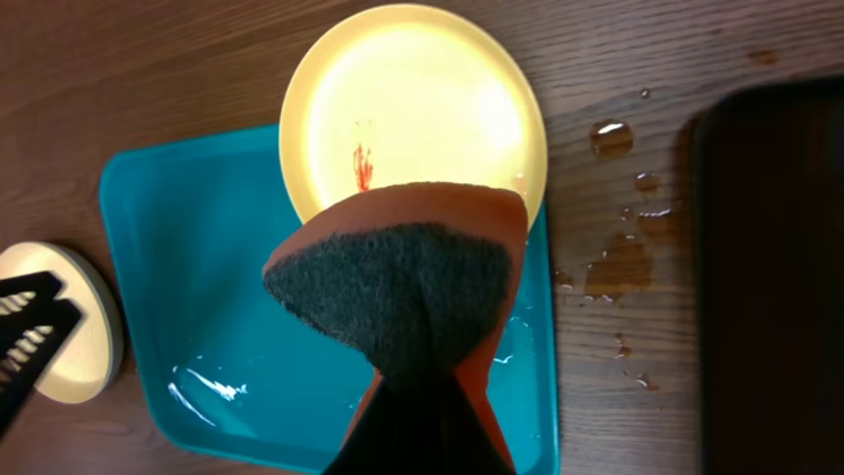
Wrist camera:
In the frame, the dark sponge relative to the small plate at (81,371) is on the right.
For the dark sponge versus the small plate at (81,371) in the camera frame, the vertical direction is up.
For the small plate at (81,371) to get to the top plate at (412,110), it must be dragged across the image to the right.
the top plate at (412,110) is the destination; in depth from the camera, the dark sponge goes farther
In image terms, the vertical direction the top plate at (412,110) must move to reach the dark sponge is down.
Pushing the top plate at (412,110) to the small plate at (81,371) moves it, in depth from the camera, farther
